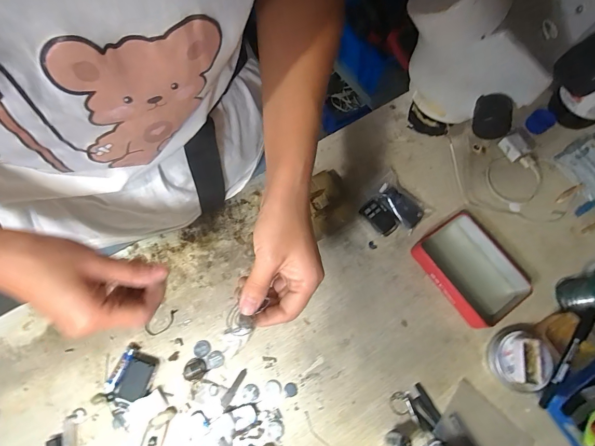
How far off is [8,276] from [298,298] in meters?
0.20

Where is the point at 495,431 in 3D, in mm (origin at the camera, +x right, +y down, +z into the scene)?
(231, 243, 377)

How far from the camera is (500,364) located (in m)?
0.38

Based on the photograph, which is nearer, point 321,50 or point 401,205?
point 321,50

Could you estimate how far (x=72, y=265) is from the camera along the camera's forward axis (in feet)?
0.73

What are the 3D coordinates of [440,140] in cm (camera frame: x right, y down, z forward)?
(22.5, -13.0, 51.0)

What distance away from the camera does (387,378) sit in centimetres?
39.4

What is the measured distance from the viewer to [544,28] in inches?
11.42

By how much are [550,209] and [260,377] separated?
47.8 centimetres

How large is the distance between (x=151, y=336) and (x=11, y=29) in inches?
13.66

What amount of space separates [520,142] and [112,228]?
57.0cm

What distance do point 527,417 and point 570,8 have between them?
1.487 feet

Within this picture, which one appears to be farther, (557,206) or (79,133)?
(557,206)

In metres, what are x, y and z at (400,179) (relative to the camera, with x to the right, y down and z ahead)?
(0.154, -0.066, 0.487)

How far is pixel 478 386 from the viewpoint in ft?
1.30

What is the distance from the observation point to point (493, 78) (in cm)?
28.9

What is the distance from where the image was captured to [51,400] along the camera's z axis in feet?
1.21

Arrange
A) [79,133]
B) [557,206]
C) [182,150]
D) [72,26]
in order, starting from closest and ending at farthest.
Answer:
1. [72,26]
2. [79,133]
3. [182,150]
4. [557,206]

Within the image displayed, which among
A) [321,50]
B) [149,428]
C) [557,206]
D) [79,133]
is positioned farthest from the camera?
[557,206]

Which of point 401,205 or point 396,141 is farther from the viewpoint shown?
point 396,141

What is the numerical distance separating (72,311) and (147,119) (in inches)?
5.45

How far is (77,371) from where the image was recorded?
38.1 centimetres

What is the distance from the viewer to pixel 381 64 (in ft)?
3.34
